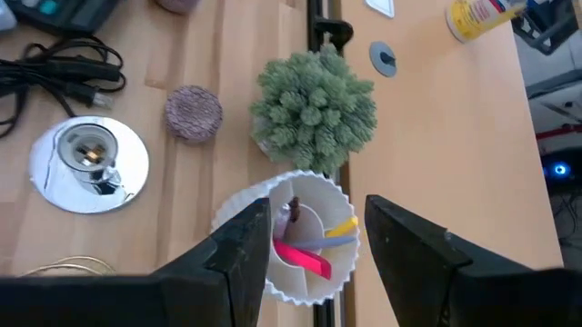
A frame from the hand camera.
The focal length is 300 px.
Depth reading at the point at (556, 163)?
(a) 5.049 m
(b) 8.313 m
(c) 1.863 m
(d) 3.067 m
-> (c)
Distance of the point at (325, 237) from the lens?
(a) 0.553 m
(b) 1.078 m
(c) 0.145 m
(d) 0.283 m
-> (d)
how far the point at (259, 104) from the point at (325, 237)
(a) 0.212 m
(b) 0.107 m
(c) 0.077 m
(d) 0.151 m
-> (d)
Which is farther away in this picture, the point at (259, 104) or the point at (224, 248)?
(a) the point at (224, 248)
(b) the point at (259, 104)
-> (b)
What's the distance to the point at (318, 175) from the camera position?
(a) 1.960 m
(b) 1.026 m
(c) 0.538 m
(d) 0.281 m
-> (d)
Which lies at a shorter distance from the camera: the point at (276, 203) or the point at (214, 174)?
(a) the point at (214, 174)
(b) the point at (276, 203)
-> (b)
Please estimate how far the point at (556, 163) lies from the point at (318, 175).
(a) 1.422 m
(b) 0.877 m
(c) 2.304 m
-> (c)
